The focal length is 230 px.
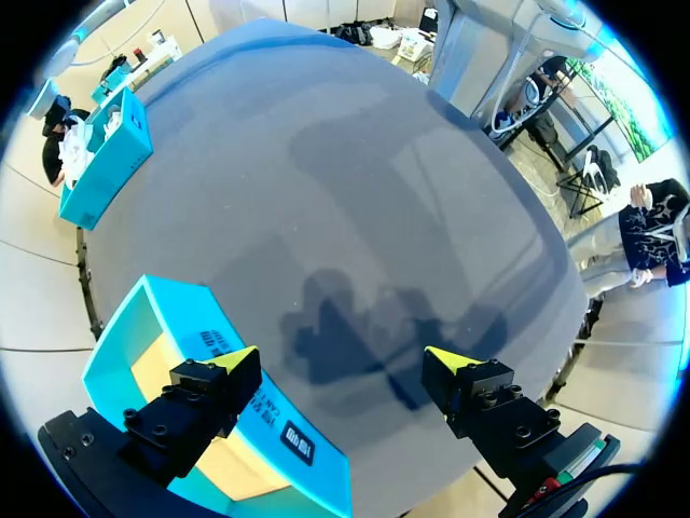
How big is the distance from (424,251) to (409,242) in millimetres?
28

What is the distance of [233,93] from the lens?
1.308 ft

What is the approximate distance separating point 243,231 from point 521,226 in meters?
0.519

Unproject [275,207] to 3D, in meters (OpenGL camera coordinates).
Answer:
(-0.107, 0.090, -0.343)

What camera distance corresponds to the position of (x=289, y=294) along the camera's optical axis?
0.321 meters

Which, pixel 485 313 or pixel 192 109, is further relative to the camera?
pixel 192 109

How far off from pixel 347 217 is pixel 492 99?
78.3 cm

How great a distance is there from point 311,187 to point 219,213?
163 mm

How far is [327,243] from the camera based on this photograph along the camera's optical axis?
335 millimetres

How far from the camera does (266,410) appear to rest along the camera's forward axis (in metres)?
0.224

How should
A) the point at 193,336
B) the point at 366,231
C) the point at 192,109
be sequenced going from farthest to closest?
the point at 192,109 > the point at 366,231 > the point at 193,336

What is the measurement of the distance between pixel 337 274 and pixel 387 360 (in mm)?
146

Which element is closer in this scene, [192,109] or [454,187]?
[454,187]

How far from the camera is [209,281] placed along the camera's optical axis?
320 mm

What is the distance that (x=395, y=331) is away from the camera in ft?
1.032

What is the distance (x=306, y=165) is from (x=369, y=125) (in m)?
0.150

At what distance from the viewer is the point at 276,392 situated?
11.07 inches

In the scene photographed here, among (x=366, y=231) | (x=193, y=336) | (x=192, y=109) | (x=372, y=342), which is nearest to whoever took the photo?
(x=193, y=336)

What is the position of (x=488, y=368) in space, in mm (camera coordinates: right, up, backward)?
(60, -43, -73)

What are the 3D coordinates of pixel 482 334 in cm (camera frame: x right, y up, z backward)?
(23.2, -11.6, -31.5)

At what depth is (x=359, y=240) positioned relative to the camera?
0.337 metres

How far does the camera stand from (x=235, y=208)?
13.47 inches

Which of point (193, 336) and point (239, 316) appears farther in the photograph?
point (239, 316)
